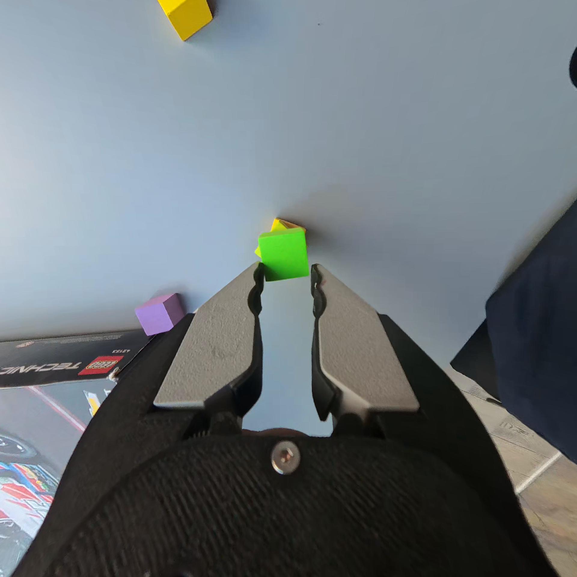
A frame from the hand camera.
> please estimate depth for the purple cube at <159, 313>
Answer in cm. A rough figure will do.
20 cm
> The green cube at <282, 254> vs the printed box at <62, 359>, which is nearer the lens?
the green cube
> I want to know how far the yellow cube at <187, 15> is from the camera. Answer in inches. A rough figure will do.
6 in
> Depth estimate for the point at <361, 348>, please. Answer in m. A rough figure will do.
0.08 m
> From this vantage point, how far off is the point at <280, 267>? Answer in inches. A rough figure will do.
5 in
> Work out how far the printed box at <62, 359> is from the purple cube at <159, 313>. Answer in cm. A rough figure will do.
7 cm
